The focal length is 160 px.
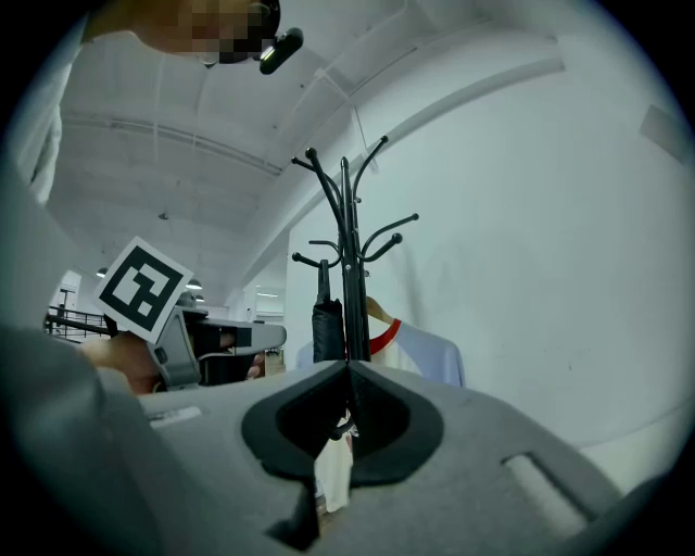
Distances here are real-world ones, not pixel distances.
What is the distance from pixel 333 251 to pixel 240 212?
130.50 inches

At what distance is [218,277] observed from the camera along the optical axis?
178.76 inches

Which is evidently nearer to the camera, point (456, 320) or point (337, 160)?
point (456, 320)

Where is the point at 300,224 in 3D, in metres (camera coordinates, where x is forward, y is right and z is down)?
(1.472, -0.456, -0.498)

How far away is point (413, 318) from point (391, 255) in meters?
0.276

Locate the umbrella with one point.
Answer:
[326,324]

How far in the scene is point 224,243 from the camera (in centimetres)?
375.7

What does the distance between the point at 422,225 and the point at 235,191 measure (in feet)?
11.272

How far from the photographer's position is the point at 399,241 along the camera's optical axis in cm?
30.7

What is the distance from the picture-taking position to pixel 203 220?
303.8 cm

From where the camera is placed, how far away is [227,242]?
374.6 centimetres

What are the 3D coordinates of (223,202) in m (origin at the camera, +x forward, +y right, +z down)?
(2.738, -2.595, -1.543)

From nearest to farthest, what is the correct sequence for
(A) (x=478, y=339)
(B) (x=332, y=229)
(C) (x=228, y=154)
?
(A) (x=478, y=339) < (B) (x=332, y=229) < (C) (x=228, y=154)

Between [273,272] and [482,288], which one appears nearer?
[482,288]

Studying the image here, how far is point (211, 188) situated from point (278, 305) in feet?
12.392

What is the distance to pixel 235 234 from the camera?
3.635m

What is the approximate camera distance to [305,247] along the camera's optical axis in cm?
130.5

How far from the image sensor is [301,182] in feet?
5.318
